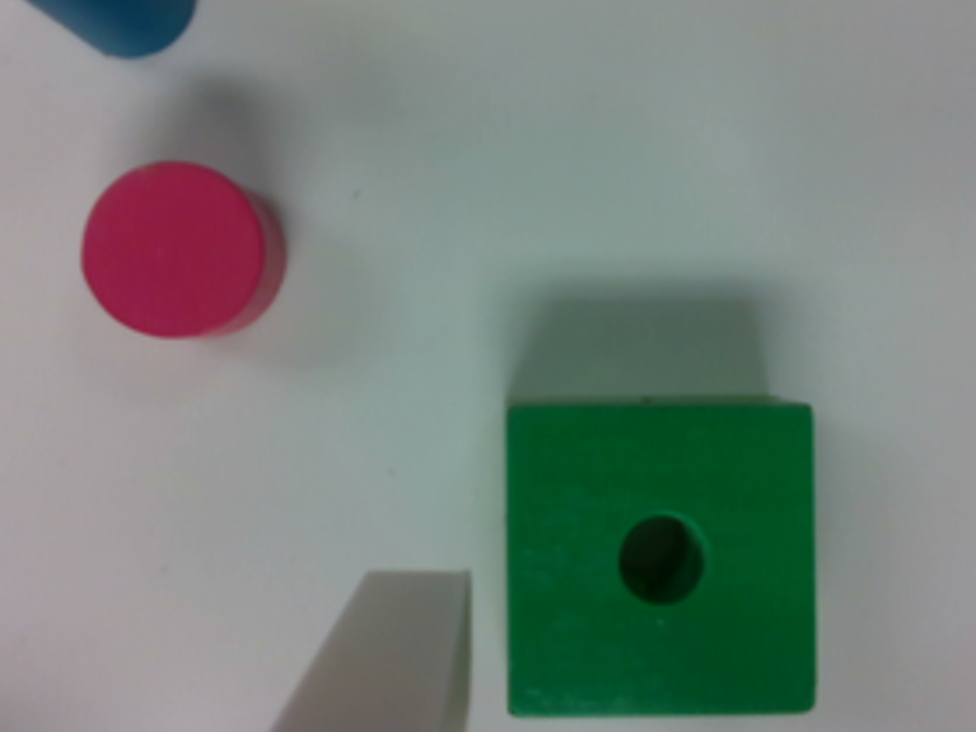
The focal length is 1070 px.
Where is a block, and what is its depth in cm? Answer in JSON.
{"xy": [662, 548], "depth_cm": 23.3}
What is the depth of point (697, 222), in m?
0.239
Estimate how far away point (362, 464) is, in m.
0.236
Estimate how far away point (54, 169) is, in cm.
23.4
